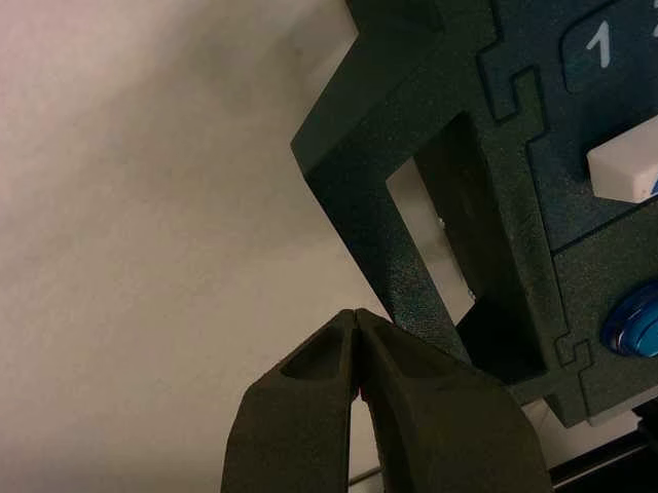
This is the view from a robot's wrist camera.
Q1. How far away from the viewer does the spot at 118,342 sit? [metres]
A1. I'd say 0.222 metres.

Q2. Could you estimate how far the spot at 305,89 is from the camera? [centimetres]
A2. Approximately 17.8 centimetres.

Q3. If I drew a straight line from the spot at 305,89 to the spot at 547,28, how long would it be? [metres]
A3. Straight line: 0.102 metres.

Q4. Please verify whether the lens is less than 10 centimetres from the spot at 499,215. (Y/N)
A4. N.

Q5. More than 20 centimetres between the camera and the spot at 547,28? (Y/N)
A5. N.

